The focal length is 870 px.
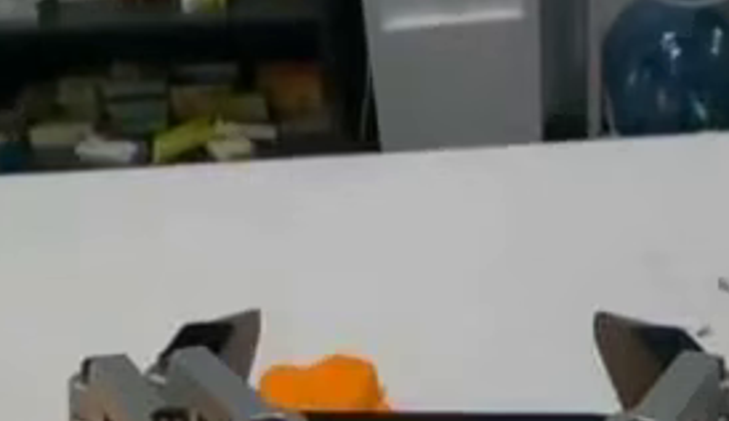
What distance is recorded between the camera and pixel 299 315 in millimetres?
401

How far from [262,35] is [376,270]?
1.535 meters

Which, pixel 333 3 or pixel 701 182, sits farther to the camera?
pixel 333 3

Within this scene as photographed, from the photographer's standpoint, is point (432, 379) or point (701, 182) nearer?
point (432, 379)

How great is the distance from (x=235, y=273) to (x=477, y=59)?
1.145 meters

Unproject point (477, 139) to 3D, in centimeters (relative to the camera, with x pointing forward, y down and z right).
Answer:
(159.6, -13.2, 20.9)

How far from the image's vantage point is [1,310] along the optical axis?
43.2 cm

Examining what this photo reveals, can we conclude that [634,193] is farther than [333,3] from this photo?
No

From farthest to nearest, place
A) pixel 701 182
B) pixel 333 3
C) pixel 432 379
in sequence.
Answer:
pixel 333 3 → pixel 701 182 → pixel 432 379

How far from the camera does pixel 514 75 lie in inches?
59.87

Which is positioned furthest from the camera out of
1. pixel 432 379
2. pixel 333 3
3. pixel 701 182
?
pixel 333 3

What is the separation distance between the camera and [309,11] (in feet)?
5.127

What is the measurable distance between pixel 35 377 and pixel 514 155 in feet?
0.869

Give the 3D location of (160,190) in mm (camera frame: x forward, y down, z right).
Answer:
(502, -12, -116)

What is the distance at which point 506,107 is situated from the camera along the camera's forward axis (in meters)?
1.556

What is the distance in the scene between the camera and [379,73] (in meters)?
1.531

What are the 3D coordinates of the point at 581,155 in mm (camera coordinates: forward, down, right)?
(474, -30, 119)

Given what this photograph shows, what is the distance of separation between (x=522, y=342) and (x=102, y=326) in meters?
0.192

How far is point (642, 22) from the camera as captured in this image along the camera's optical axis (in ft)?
5.216

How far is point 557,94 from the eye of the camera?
1.892m

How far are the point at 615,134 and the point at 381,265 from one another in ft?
4.376

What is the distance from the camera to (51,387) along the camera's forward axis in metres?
0.385

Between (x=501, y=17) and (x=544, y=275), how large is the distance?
3.701 ft
